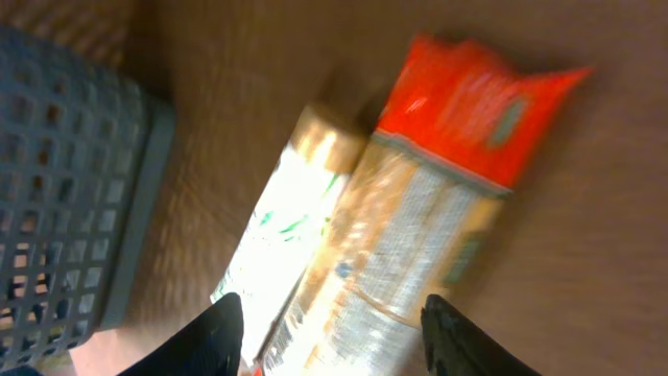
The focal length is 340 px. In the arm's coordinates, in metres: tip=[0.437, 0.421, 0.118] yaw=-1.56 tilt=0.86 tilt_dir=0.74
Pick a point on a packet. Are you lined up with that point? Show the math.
Packet: at (418, 240)
Spot straight below the gripper: (459, 280)
Error right in the image ≈ -0.012 m
Error up in the image ≈ 0.021 m
Image right, in the arm's axes = (cos(yaw), sin(yaw)) = (cos(-1.56), sin(-1.56)) = (0.011, -1.000)
Image up, in the arm's axes = (-sin(yaw), cos(yaw)) = (1.000, 0.011)
Move = error right × image right + error up × image up = -0.012 × (0.011, -1.000) + 0.021 × (1.000, 0.011) = (0.021, 0.012) m
Goal = tip + move = (0.437, 0.421) + (0.021, 0.012) = (0.458, 0.433) m
Distance to move = √(0.021² + 0.012²) = 0.024 m
Lined up (within 0.02 m)? 0.024 ≥ 0.02, so no
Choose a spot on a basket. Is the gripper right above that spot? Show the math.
Basket: at (63, 188)
Spot straight below the gripper: (459, 280)
Error right in the image ≈ -0.367 m
Error up in the image ≈ 0.074 m
Image right, in the arm's axes = (cos(yaw), sin(yaw)) = (cos(-1.56), sin(-1.56)) = (0.011, -1.000)
Image up, in the arm's axes = (-sin(yaw), cos(yaw)) = (1.000, 0.011)
Move = error right × image right + error up × image up = -0.367 × (0.011, -1.000) + 0.074 × (1.000, 0.011) = (0.070, 0.368) m
Goal = tip + move = (0.437, 0.421) + (0.070, 0.368) = (0.507, 0.789) m
Distance to move = √(0.070² + 0.368²) = 0.375 m
Lined up (within 0.02 m)? 0.375 ≥ 0.02, so no
